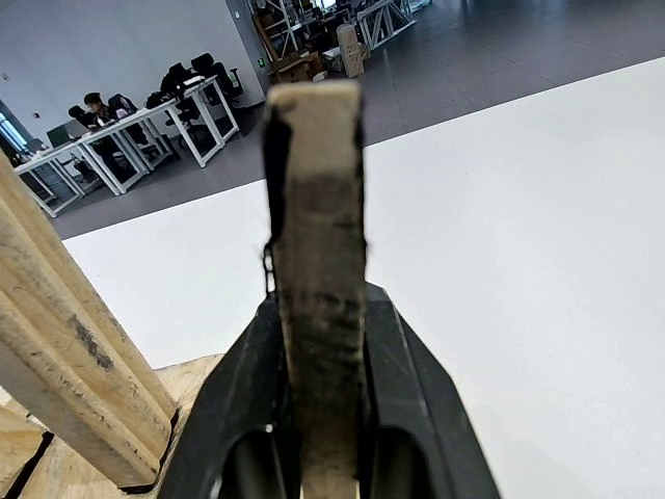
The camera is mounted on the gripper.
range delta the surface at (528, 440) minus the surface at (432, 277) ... -8.1 centimeters
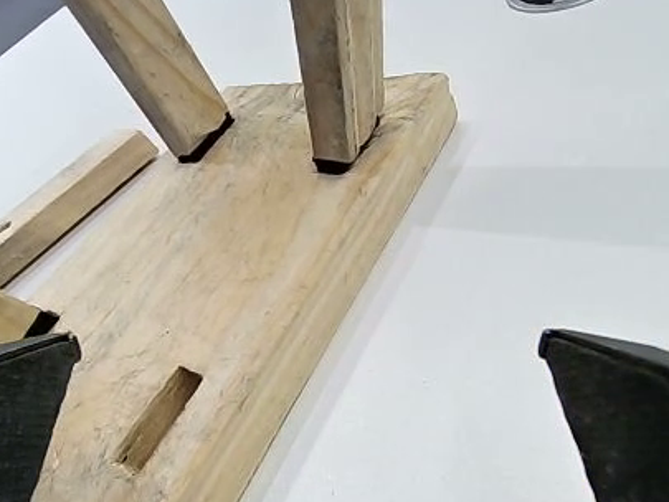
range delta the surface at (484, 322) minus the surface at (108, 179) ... -13.7 centimeters
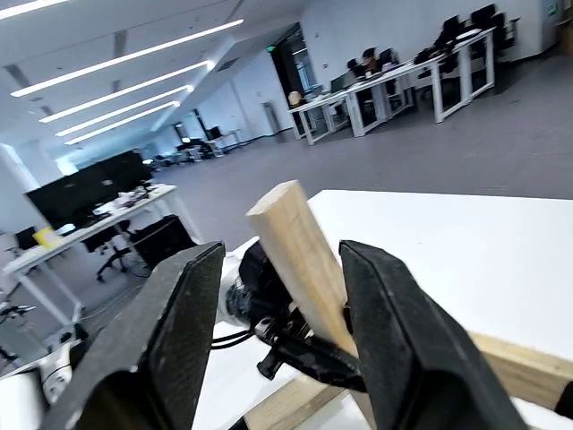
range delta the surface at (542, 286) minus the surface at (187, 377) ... 22.3 centimeters
